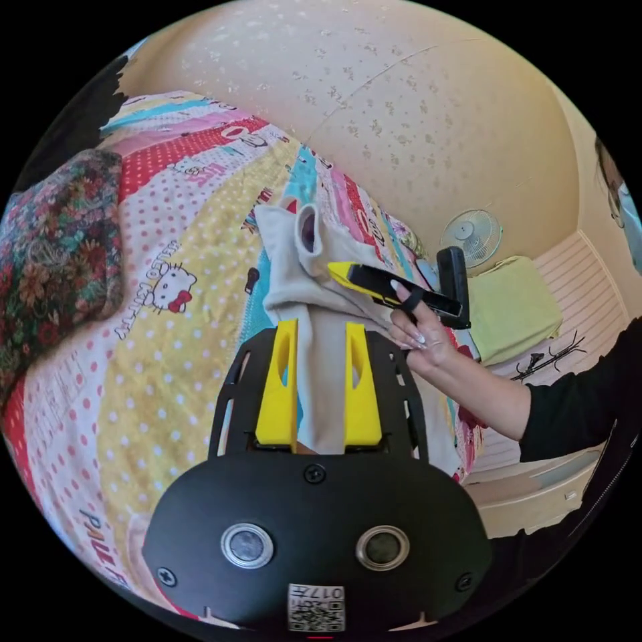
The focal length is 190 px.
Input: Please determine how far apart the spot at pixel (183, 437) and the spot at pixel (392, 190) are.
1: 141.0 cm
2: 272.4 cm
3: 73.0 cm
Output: 1: 141.0 cm
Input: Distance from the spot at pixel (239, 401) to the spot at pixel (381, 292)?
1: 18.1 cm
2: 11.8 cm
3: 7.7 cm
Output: 1: 18.1 cm
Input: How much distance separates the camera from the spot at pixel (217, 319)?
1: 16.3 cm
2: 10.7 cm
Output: 1: 16.3 cm
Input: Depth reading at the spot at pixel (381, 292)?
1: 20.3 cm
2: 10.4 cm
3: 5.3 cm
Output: 1: 20.3 cm
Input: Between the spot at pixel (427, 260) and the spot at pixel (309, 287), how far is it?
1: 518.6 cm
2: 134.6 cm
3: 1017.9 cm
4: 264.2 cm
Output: 2: 134.6 cm
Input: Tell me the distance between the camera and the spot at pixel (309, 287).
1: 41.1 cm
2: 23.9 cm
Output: 2: 23.9 cm
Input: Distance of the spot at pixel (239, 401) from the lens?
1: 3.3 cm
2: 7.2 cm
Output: 2: 7.2 cm
